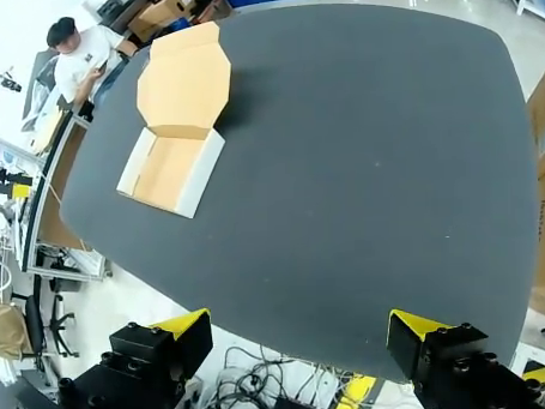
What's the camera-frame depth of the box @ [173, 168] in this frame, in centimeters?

44.4 centimeters.

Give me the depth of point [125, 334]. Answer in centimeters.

7.1 centimeters.

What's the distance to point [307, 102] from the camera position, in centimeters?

38.2 centimeters.

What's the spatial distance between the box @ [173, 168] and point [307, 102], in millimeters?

266 millimeters.

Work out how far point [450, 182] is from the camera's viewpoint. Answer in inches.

10.5 inches.

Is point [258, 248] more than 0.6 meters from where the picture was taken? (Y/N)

N.

